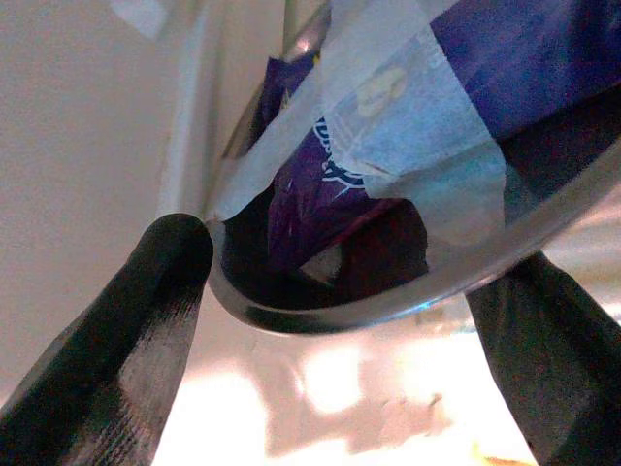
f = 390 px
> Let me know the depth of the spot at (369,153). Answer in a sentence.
In this image, the depth of the spot at (369,153) is roughly 9.9 cm.
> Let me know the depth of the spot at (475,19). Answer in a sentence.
In this image, the depth of the spot at (475,19) is roughly 9.2 cm.
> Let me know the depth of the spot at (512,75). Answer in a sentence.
In this image, the depth of the spot at (512,75) is roughly 9.0 cm.
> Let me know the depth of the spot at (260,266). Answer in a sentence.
In this image, the depth of the spot at (260,266) is roughly 11.9 cm.
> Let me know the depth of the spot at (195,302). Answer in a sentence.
In this image, the depth of the spot at (195,302) is roughly 9.1 cm.
